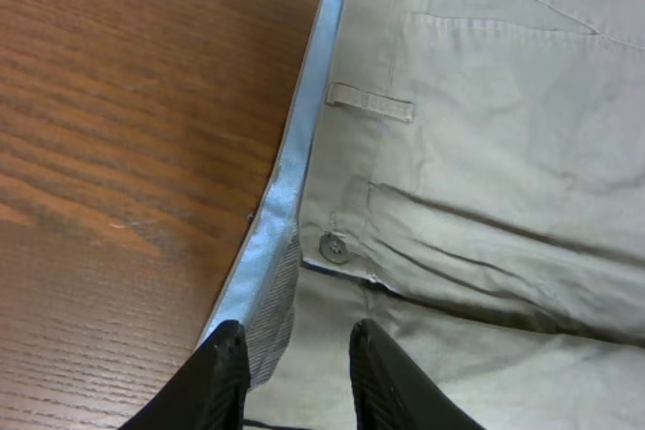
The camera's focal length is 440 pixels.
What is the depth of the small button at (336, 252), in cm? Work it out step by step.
Actual size ≈ 1.8 cm
Edge pixels: (321, 237), (345, 261)
Size in the image = √((345 − 321)² + (261 − 237)²) = 34 px
Depth = focal length × actual size ÷ size in the image = 440 × 1.8 ÷ 34 = 23.3 cm
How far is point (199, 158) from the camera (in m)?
0.226
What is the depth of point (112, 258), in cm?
20.9
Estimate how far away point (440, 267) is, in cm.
24.4
